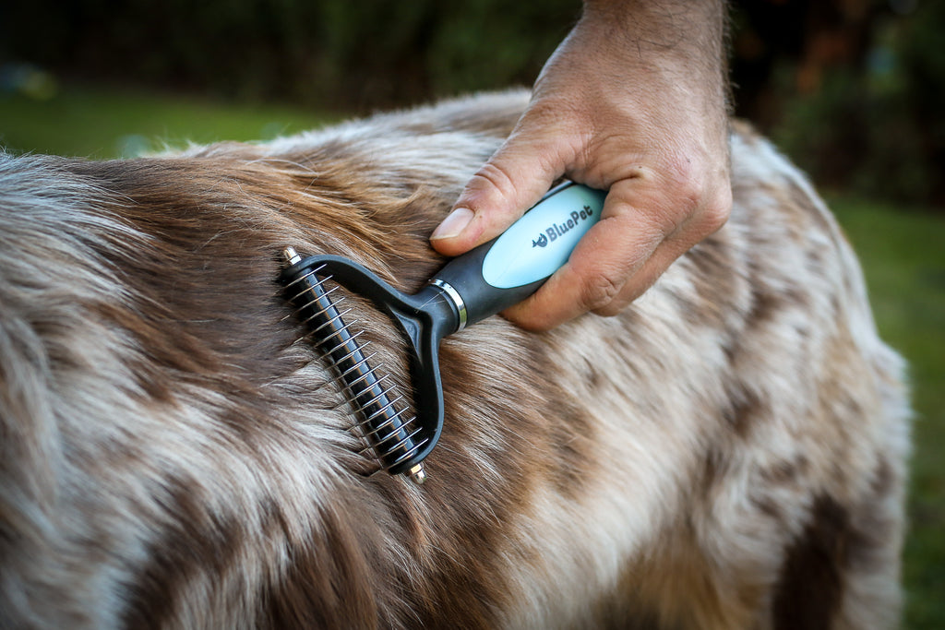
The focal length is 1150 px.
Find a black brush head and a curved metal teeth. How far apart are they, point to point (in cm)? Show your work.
Black brush head: pixel (356, 368), depth ≈ 42.9 cm
Curved metal teeth: pixel (357, 373), depth ≈ 43.6 cm
Difference across the image ≈ 0.2 cm
Depth difference = 43.6 − 42.9 = 0.7 cm
Total distance = √(difference across the image² + depth difference²) = √(0.2² + 0.7²) = 0.7 cm
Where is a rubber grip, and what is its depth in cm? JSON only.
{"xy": [522, 251], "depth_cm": 48.5}
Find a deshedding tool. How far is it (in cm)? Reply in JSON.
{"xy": [428, 318], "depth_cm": 45.3}
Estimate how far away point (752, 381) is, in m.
0.578
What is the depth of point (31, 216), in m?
0.421
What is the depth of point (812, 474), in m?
0.599
